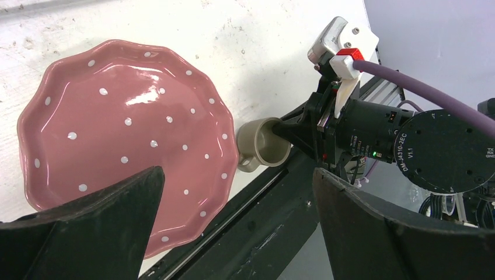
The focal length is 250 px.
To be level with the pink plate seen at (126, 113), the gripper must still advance 8.6 cm.
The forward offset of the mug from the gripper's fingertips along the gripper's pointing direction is 12.2 cm.
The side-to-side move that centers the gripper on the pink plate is 10.7 cm to the left.
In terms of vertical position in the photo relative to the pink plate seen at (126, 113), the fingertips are further down.
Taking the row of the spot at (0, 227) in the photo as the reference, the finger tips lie above it.
